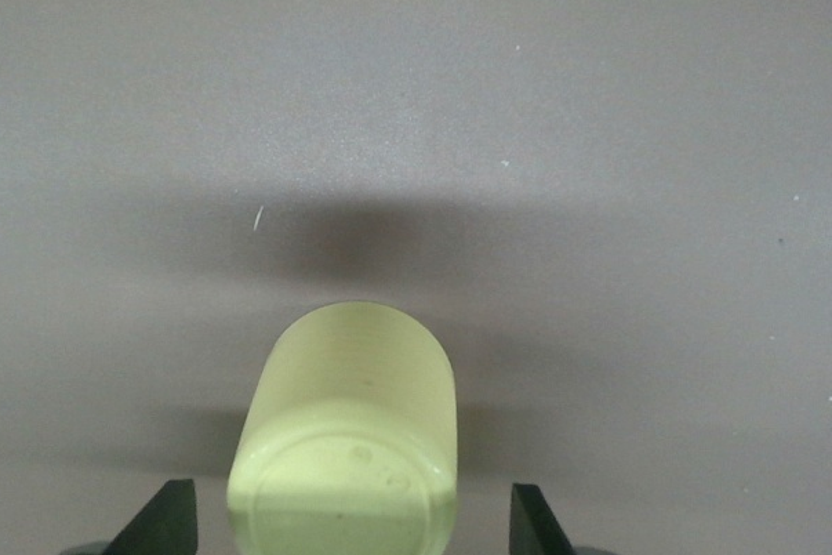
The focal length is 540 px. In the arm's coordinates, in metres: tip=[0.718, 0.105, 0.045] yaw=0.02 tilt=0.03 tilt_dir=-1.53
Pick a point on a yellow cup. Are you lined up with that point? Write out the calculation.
Yellow cup: at (342, 499)
Going straight down, the gripper lands at: (358, 496)
Offset right in the picture ≈ -0.001 m
Offset up in the picture ≈ 0.019 m
Picture right, in the arm's axes = (cos(yaw), sin(yaw)) = (cos(0.02), sin(0.02)) = (1.000, 0.020)
Picture up, in the arm's axes = (-sin(yaw), cos(yaw)) = (-0.020, 1.000)
Move = offset right × picture right + offset up × picture up = -0.001 × (1.000, 0.020) + 0.019 × (-0.020, 1.000) = (-0.001, 0.019) m
New position = tip + move = (0.718, 0.105) + (-0.001, 0.019) = (0.717, 0.124) m
Length of the move = √((-0.001)² + 0.019²) = 0.019 m
Lined up (within 0.02 m)? 0.019 < 0.02, so yes
